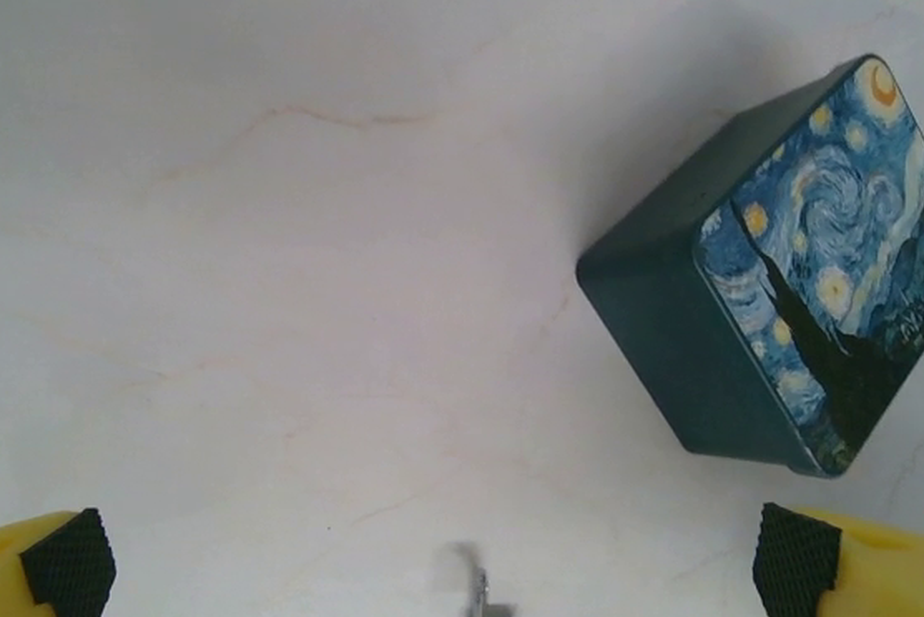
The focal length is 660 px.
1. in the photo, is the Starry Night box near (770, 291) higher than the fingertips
Yes.
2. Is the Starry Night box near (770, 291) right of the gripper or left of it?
The Starry Night box? right.
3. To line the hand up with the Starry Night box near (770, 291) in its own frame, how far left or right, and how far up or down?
The gripper should go 14.0 cm to the right and 3.9 cm down.
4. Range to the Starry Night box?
26.4 cm.
